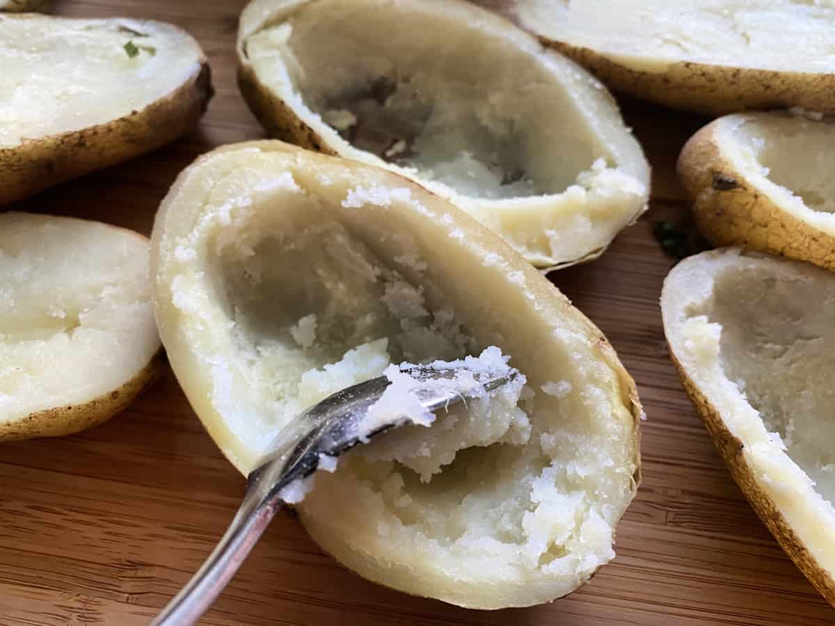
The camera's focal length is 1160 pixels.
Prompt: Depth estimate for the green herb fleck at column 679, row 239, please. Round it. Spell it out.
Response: Twenty-seven centimetres

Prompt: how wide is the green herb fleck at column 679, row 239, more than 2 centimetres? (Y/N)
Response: N

